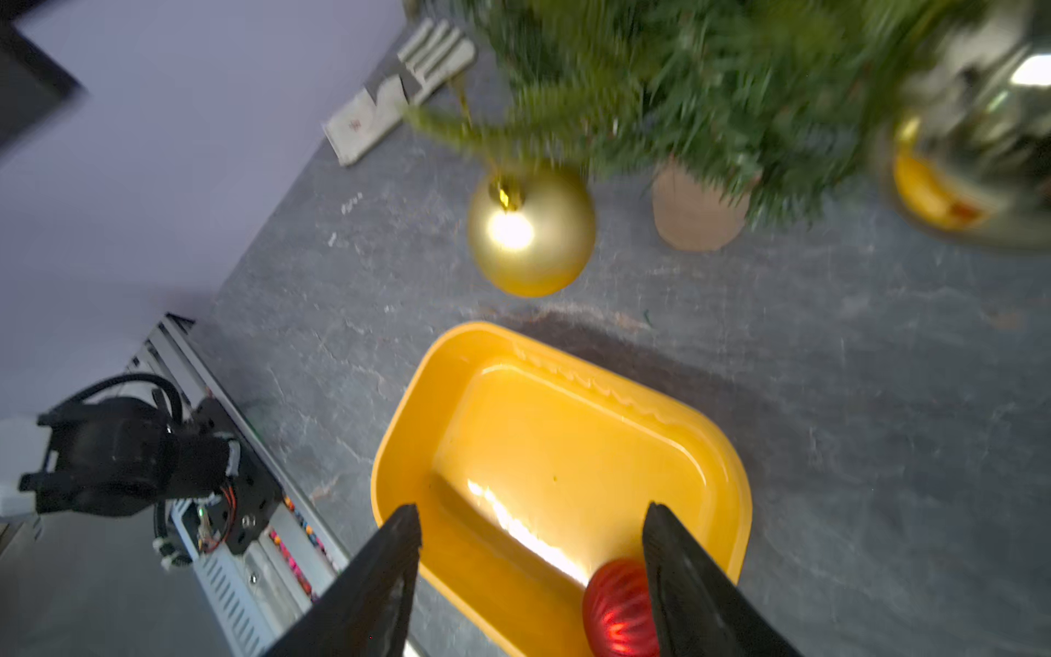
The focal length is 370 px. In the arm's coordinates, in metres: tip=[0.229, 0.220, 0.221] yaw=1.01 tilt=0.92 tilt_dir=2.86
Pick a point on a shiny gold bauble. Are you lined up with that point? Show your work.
Shiny gold bauble: at (531, 215)
Spot straight below the gripper: (624, 506)
Gap right in the image ≈ -0.004 m
Gap up in the image ≈ 0.102 m
Image right, in the arm's axes = (cos(yaw), sin(yaw)) = (cos(1.01), sin(1.01)) = (0.532, 0.847)
Image up, in the arm's axes = (-sin(yaw), cos(yaw)) = (-0.847, 0.532)
Move = gap right * image right + gap up * image up = -0.004 * (0.532, 0.847) + 0.102 * (-0.847, 0.532) = (-0.089, 0.051) m
New position = tip + move = (0.229, 0.220) + (-0.089, 0.051) = (0.140, 0.271) m
Length of the move = sqrt((-0.089)^2 + 0.051^2) = 0.103 m
Lined up (within 0.02 m)? 0.103 >= 0.02, so no
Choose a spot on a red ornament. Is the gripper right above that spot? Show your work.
Red ornament: at (618, 610)
Spot straight below the gripper: (624, 506)
Gap right in the image ≈ -0.003 m
Gap up in the image ≈ -0.050 m
Image right, in the arm's axes = (cos(yaw), sin(yaw)) = (cos(1.01), sin(1.01)) = (0.532, 0.847)
Image up, in the arm's axes = (-sin(yaw), cos(yaw)) = (-0.847, 0.532)
Move = gap right * image right + gap up * image up = -0.003 * (0.532, 0.847) + (-0.050) * (-0.847, 0.532) = (0.041, -0.029) m
New position = tip + move = (0.229, 0.220) + (0.041, -0.029) = (0.270, 0.191) m
Length of the move = sqrt(0.041^2 + (-0.029)^2) = 0.050 m
Lined up (within 0.02 m)? 0.050 >= 0.02, so no
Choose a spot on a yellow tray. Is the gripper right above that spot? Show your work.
Yellow tray: at (531, 450)
Spot straight below the gripper: (624, 506)
Gap right in the image ≈ -0.074 m
Gap up in the image ≈ 0.039 m
Image right, in the arm's axes = (cos(yaw), sin(yaw)) = (cos(1.01), sin(1.01)) = (0.532, 0.847)
Image up, in the arm's axes = (-sin(yaw), cos(yaw)) = (-0.847, 0.532)
Move = gap right * image right + gap up * image up = -0.074 * (0.532, 0.847) + 0.039 * (-0.847, 0.532) = (-0.072, -0.042) m
New position = tip + move = (0.229, 0.220) + (-0.072, -0.042) = (0.157, 0.178) m
Length of the move = sqrt((-0.072)^2 + (-0.042)^2) = 0.083 m
Lined up (within 0.02 m)? 0.083 >= 0.02, so no
